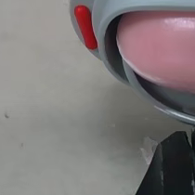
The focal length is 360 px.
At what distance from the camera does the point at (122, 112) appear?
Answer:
11.0 cm
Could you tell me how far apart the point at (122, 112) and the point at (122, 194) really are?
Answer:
2.4 cm
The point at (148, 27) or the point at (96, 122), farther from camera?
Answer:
the point at (96, 122)
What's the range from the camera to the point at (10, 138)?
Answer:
11.3 cm
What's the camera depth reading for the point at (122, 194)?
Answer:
10.1 cm
